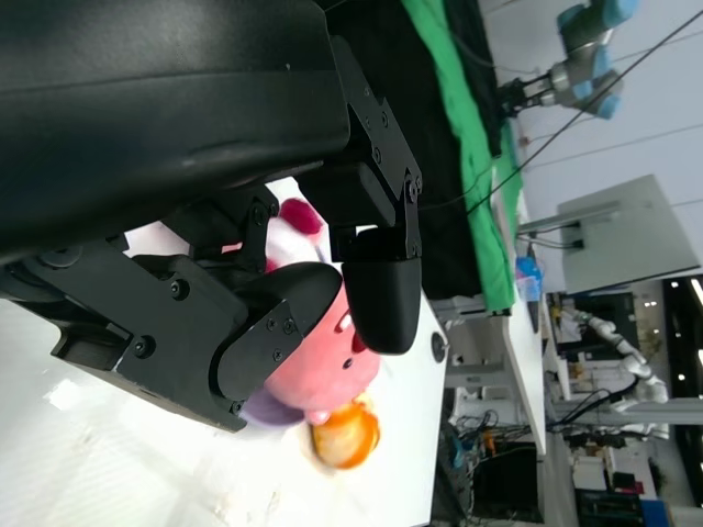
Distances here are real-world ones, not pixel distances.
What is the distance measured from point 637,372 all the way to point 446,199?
164.0cm

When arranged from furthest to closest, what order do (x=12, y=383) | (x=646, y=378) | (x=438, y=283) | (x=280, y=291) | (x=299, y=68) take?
(x=646, y=378) → (x=438, y=283) → (x=12, y=383) → (x=280, y=291) → (x=299, y=68)

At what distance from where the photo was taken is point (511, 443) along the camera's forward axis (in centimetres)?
233.8

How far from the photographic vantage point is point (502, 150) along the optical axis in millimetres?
1248

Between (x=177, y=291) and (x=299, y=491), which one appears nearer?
(x=177, y=291)

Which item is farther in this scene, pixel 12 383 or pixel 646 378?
pixel 646 378

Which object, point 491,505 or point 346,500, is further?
point 491,505

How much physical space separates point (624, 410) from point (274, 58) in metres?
2.521

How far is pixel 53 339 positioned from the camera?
0.813 feet

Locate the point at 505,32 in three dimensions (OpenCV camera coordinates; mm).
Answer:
(572, -892, 1665)

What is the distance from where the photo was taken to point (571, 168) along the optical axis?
187.2 centimetres

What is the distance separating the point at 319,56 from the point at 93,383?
0.260 m

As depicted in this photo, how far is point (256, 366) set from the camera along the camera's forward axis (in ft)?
0.332

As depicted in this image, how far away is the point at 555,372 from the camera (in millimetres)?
2591

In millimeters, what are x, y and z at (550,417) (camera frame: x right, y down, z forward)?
(1027, 820, 2297)

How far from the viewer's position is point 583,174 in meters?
1.868

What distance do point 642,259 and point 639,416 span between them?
1154 mm

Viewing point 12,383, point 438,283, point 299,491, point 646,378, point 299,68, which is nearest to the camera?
point 299,68

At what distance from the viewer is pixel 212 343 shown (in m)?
0.093

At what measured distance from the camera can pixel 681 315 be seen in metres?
3.418

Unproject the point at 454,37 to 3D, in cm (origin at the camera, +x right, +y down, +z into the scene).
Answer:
(21.7, -50.6, 96.9)

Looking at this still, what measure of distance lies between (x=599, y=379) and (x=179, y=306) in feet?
14.719

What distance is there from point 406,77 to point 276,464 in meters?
0.742
